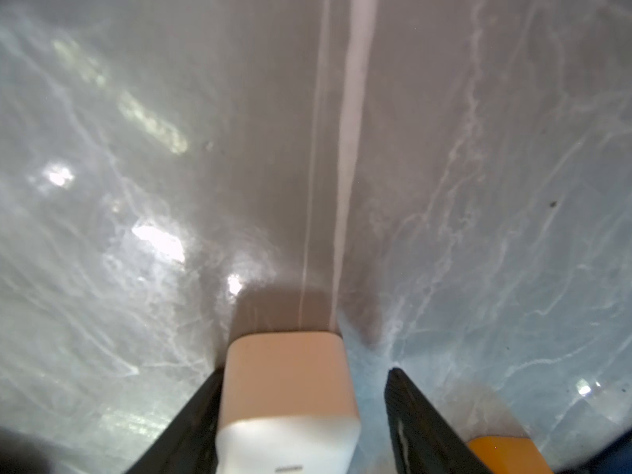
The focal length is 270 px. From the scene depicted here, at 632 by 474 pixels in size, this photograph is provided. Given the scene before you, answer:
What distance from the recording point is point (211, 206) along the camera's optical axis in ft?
0.209

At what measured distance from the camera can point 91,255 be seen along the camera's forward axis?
6.5 centimetres

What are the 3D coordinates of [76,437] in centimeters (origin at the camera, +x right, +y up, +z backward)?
(-9.3, -7.3, -10.2)

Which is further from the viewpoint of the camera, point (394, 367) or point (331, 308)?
point (394, 367)

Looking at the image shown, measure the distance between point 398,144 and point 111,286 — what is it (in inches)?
3.23

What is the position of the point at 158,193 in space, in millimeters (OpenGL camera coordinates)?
(-36, 9, -60)

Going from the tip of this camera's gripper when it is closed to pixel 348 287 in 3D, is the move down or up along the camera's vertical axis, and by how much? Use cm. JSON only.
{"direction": "up", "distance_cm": 3.4}

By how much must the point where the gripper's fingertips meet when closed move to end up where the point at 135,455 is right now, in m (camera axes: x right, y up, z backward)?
(-0.076, -0.040, -0.018)

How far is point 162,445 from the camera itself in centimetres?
6.2

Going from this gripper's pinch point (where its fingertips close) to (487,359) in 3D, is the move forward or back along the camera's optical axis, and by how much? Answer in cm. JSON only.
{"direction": "forward", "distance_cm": 1.8}

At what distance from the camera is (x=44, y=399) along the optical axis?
0.089 meters

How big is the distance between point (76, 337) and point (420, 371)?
0.400ft

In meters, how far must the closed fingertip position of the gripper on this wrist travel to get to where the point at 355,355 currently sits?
0.019

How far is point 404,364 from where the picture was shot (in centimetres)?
10.7

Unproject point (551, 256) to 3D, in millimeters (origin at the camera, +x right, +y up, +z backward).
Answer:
(77, -6, -89)

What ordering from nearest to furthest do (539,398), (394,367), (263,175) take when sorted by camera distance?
1. (263,175)
2. (394,367)
3. (539,398)

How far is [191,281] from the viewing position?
0.074 meters

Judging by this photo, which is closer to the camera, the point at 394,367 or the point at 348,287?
the point at 348,287

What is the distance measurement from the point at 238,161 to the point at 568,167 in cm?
8.6

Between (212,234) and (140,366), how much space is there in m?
0.055

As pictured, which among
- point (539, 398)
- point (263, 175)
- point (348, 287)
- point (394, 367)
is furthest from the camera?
point (539, 398)

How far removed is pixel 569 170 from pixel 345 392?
0.084m

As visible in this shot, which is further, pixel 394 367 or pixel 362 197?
pixel 394 367

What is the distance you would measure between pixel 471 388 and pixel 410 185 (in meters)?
0.106

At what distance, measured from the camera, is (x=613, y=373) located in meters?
0.136

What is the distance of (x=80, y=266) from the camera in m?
0.067

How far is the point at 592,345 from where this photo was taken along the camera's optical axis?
0.394 feet
